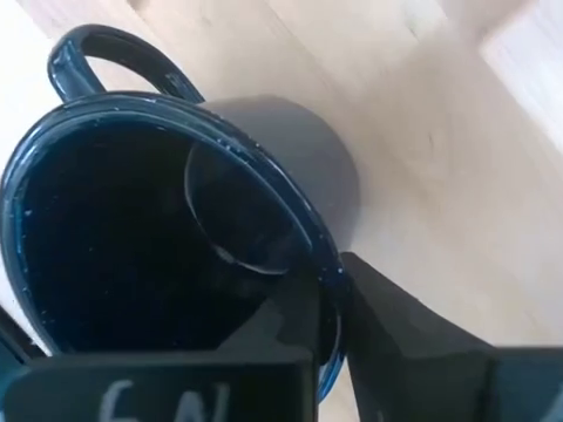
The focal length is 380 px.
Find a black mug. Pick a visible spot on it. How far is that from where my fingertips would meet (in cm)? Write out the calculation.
Where the fingertips would meet: at (334, 276), depth: about 10.9 cm
Black mug: at (174, 195), depth: about 15.2 cm
Ahead = object depth - fingertip depth = 15.2 - 10.9 = 4.3 cm
Right of the fingertips: about -6.0 cm
Down from the fingertips: about -2.5 cm
Total distance = sqrt(ahead^2 + right^2 + down^2) = sqrt(4.3^2 + (-6.0)^2 + (-2.5)^2) = 7.8 cm
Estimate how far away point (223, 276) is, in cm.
15.8
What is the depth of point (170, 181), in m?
0.149
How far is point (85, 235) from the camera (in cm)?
12.4
